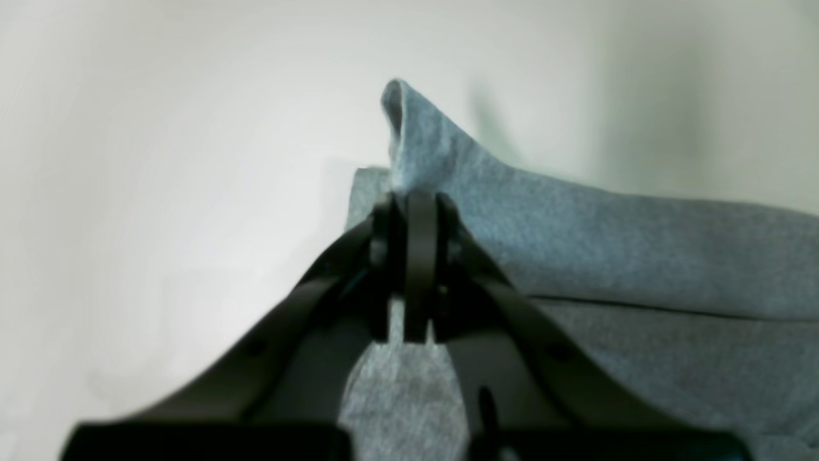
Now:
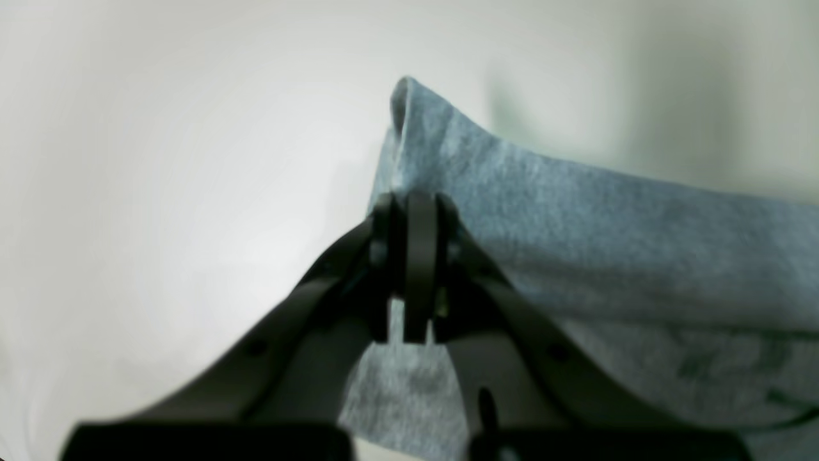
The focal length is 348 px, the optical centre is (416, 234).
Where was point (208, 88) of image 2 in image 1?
[147, 176]
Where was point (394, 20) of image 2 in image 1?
[347, 116]
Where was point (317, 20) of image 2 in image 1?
[267, 113]
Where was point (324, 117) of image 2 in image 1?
[271, 210]
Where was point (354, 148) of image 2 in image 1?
[302, 243]
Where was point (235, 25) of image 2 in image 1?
[180, 113]
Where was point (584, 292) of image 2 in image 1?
hidden
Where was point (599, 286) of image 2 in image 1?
hidden
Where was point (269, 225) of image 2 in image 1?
[207, 322]
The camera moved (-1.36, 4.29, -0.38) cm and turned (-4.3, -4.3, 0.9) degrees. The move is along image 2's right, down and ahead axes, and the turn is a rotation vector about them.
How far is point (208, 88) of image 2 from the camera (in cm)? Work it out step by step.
Same point in image 1: (147, 176)
Lens distortion: small
With the camera's turn undone = (147, 176) rotated by (4.3, 4.3, -0.9) degrees = (182, 156)
Shift in y = 156 - 88 = 68 px
Pixels from centre = 156 - 234 = -78 px
Depth = (focal length · move down - pixels from centre · move ahead) / shift = (348 · 4.29 - (-78) · (-0.38)) / 68 = (1492.92 - 29.64) / 68 = 1463.28 / 68 = 21.5 cm
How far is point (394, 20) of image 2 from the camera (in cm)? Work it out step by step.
Same point in image 1: (347, 116)
Lens distortion: small
With the camera's turn undone = (347, 116) rotated by (4.3, 4.3, -0.9) degrees = (370, 89)
Shift in y = 89 - 20 = 69 px
Pixels from centre = 89 - 234 = -145 px
Depth = (focal length · move down - pixels from centre · move ahead) / shift = (348 · 4.29 - (-145) · (-0.38)) / 69 = (1492.92 - 55.1) / 69 = 1437.82 / 69 = 20.8 cm
